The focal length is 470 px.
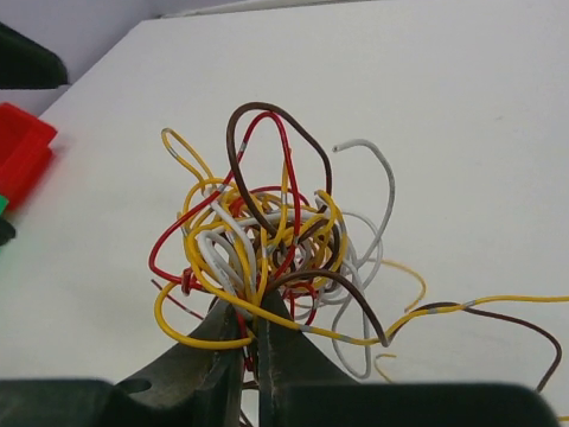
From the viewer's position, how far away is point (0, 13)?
66.4 centimetres

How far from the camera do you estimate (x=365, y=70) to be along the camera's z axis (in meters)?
0.482

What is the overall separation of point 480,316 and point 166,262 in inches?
9.70

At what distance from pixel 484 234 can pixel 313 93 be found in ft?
0.811

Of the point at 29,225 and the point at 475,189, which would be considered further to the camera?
the point at 29,225

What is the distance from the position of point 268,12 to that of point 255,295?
61.2cm

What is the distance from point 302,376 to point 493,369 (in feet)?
0.688

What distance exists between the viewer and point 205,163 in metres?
0.471

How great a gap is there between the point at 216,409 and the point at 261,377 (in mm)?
14

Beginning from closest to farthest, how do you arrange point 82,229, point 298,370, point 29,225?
point 298,370 → point 82,229 → point 29,225

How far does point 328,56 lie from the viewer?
20.68 inches

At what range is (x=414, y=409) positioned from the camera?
0.106 feet

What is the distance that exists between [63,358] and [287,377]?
1.135 ft

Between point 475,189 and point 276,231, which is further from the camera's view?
point 475,189

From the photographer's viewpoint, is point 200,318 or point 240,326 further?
point 200,318

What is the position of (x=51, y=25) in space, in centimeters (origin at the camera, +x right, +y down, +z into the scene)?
(-36.2, -29.2, 72.5)

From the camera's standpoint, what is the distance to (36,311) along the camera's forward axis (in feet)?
1.347

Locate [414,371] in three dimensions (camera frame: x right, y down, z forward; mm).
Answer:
(73, 89, 261)

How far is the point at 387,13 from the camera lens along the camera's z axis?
543 millimetres

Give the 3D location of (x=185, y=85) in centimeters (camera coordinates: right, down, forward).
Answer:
(-12.7, -16.2, 60.2)

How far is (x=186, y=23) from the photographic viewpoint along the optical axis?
752mm

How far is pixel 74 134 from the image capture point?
627 millimetres

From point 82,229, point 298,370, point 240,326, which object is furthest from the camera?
point 82,229
